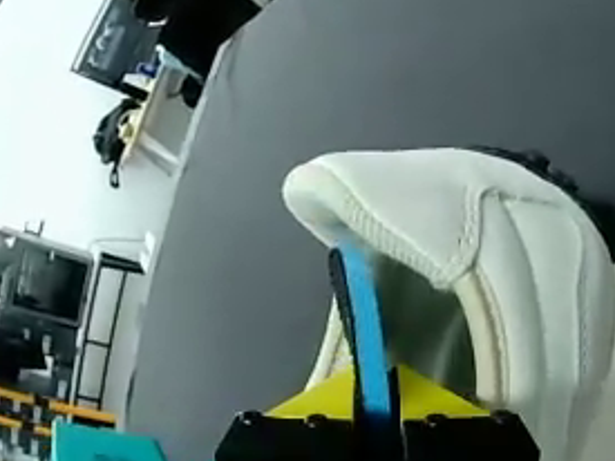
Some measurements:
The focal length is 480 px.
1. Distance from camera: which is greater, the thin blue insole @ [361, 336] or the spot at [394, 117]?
spot at [394, 117]
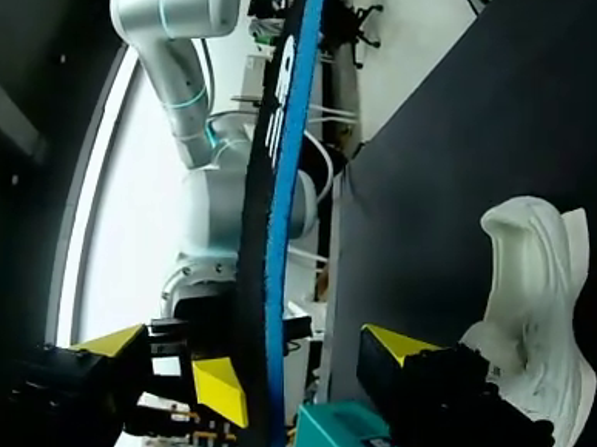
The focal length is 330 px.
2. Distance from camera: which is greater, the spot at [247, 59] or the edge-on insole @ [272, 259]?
spot at [247, 59]
